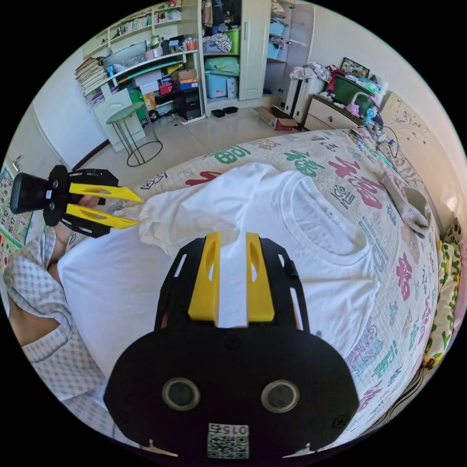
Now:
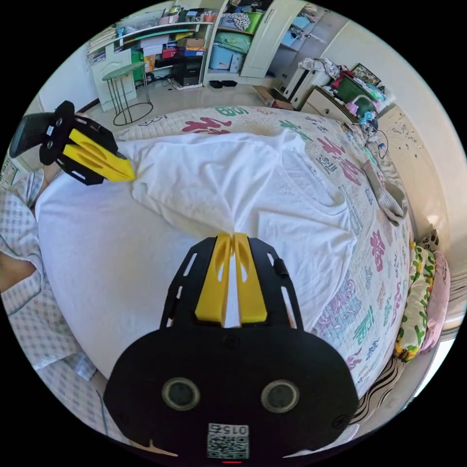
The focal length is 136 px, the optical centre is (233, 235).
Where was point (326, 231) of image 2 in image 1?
[346, 288]
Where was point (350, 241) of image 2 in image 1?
[372, 291]
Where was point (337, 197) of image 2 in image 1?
[359, 237]
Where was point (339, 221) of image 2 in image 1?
[361, 269]
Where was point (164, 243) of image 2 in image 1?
hidden
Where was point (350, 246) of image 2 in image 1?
[371, 296]
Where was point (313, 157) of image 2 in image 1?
[327, 193]
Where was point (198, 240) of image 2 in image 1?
hidden
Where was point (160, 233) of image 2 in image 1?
hidden
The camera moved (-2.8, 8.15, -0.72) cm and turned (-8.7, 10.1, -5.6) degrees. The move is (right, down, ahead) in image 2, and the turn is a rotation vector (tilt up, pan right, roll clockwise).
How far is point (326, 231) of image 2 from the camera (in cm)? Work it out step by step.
In image 1: (346, 288)
Lens distortion: too large to triangulate
Estimated depth: about 22.2 cm
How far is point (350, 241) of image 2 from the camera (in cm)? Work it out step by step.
In image 1: (372, 291)
Lens distortion: too large to triangulate
Estimated depth: about 21.6 cm
